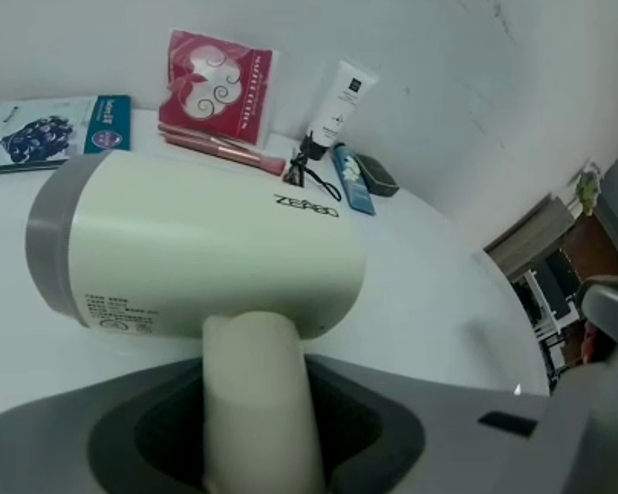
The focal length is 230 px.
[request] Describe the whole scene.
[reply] A cream hair dryer with a grey end is held in front of a white surface by a dark gripper. Behind it, along a pale wall, are a red packet, a pink brush, a white tube, a blue tube and a box with dark berries pictured on it. Part of a cluttered room is visible at the right edge.
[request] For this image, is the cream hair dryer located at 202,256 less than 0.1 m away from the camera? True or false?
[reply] true
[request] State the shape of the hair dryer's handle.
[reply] Roughly cylindrical
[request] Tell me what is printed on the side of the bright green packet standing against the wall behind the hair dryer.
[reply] The packet standing against the wall is pinkish red, not green, and it has a white cloud-like shape with swirls on it.
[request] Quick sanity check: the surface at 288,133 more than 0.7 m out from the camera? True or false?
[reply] false
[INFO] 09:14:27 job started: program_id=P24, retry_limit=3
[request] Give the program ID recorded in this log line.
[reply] P24
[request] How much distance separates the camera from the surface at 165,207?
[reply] 0.058 m
